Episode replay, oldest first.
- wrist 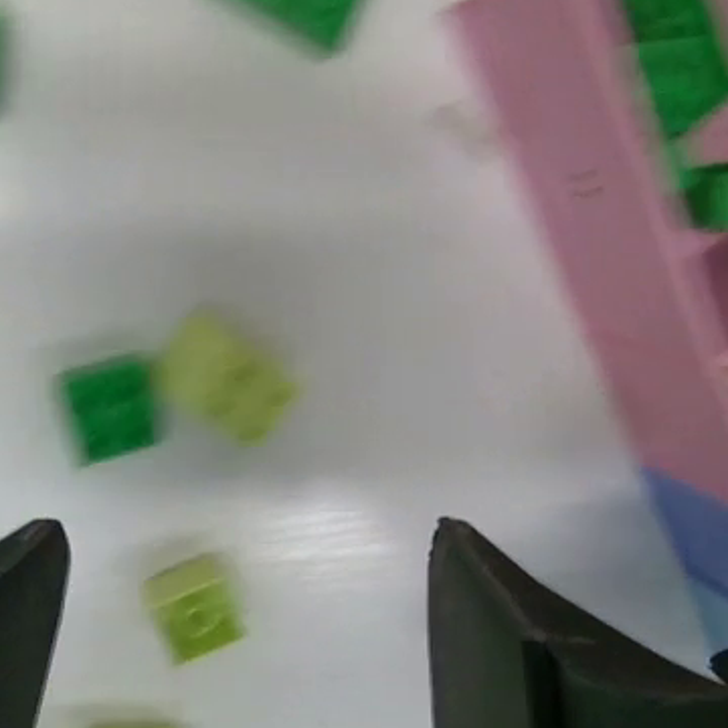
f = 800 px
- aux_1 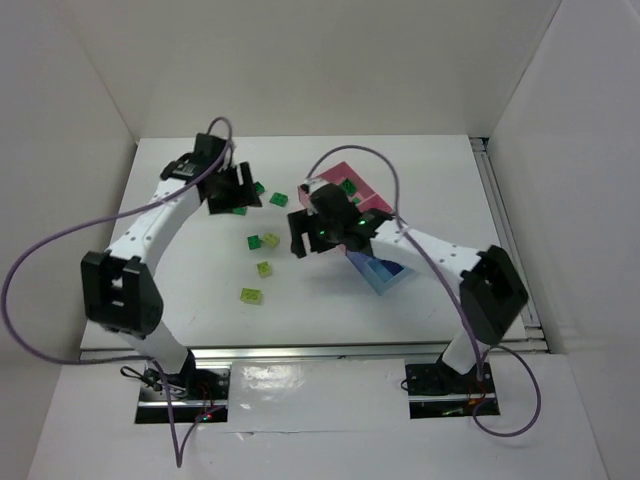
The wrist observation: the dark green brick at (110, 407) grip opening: 3.1 cm.
